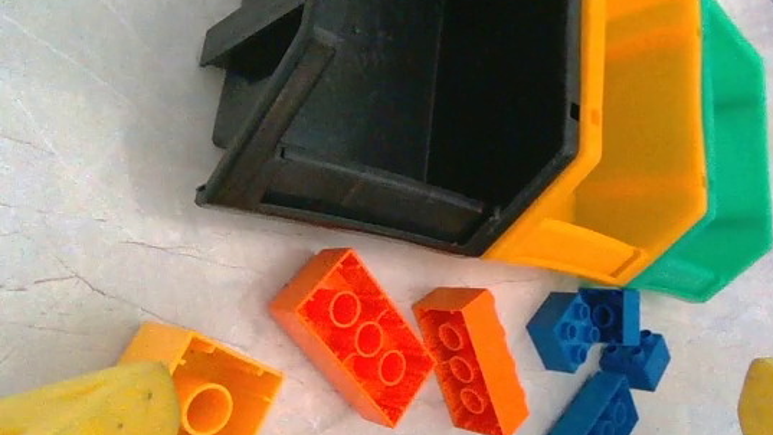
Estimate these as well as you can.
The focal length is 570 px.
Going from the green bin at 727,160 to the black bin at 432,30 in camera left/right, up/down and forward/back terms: 21.0 centimeters to the left, 6.0 centimeters up and 13.1 centimeters back.
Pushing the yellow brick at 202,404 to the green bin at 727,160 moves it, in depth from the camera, farther
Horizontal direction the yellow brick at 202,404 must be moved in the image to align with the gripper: right.
